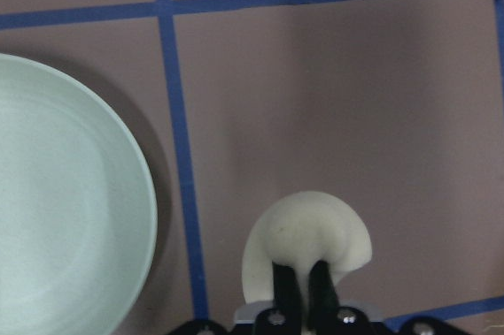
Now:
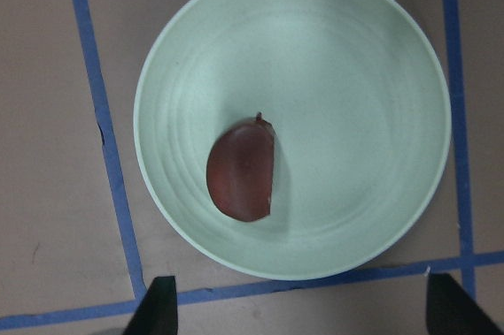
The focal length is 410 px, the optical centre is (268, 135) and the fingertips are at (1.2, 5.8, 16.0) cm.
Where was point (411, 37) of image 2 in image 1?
[115, 126]
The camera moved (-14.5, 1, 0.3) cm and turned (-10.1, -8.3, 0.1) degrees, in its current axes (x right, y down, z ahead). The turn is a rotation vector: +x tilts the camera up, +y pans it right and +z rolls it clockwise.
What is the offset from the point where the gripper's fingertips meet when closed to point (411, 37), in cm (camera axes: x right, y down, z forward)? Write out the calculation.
Match in image 1: (115, 126)
Lens distortion: small
With the camera's turn undone = (115, 126) rotated by (10.1, 8.3, -0.1) degrees = (177, 55)
Shift in x = 177 - 411 = -234 px
Pixels from centre = 177 - 268 = -91 px
Depth = (focal length × move right - pixels from centre × move ahead) / shift = (410 × (-14.5) - (-91) × 0.3) / (-234) = (-5945 - (-27.3)) / (-234) = -5917.7 / (-234) = 25.3 cm
Right of the camera = (x - centre x) × depth / focal length = (411 - 268) × 25.3 / 410 = 8.8 cm
Down from the camera = (y - centre y) × depth / focal length = (37 - 135) × 25.3 / 410 = -6.0 cm
From the fingertips = (right, down, depth) - fingertips = (8.8, -6.0, 25.3) - (1.2, 5.8, 16.0) = (7.6, -11.8, 9.3) cm
Would closing now pinch that exact spot? no
